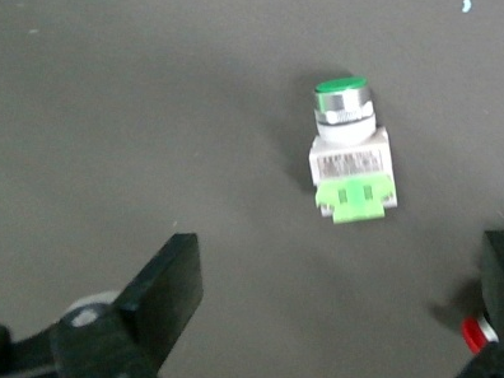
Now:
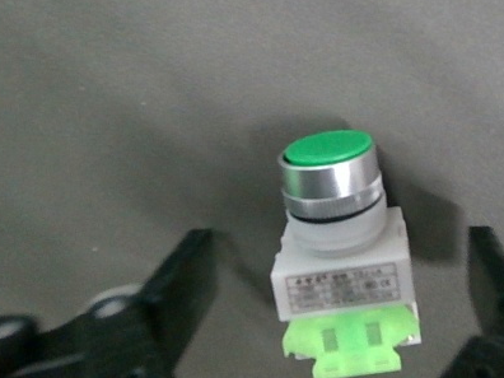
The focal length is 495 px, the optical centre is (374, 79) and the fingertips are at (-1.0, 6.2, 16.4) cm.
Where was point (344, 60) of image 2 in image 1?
[350, 36]
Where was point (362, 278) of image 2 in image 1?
[361, 158]
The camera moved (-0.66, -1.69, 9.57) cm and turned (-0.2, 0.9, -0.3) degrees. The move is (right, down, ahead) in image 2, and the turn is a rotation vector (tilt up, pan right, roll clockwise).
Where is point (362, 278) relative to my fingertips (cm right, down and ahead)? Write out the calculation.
Same point in image 1: (361, 158)
Lens distortion: small
Corrected for the turn = (361, 158) rotated by (0.2, -0.9, 0.3) degrees = (353, 156)
Parallax in y = 156 − 278 = -122 px
Pixels from centre = 156 − 79 = 77 px
Depth = (focal length × move down − pixels from centre × move ahead) / parallax = (495 × (-1.69) − 77 × 9.57) / (-122) = (-836.55 − 736.89) / (-122) = -1573.44 / (-122) = 12.9 cm
Right of the camera = (x − centre x) × depth / focal length = (362 − 374) × 12.9 / 495 = -0.3 cm
Down from the camera = (y − centre y) × depth / focal length = (278 − 79) × 12.9 / 495 = 5.2 cm
From the fingertips = (right, down, depth) − fingertips = (-0.3, 5.2, 12.9) − (-1.0, 6.2, 16.4) = (0.7, -1.0, -3.5) cm
Between the fingers? maybe
